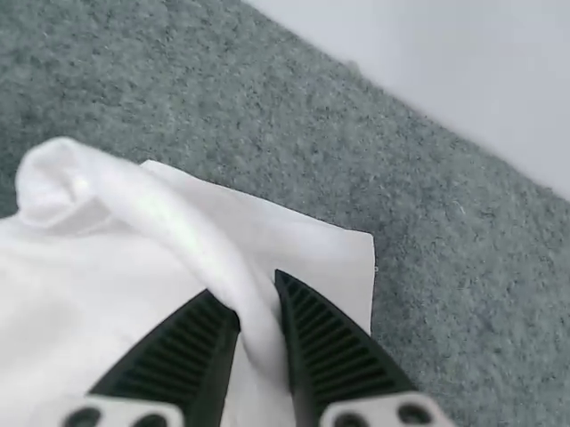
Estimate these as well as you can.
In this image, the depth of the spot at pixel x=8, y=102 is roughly 153 millimetres.
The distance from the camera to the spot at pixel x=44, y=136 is 153 millimetres.
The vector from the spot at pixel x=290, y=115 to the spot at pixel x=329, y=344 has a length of 128 millimetres.
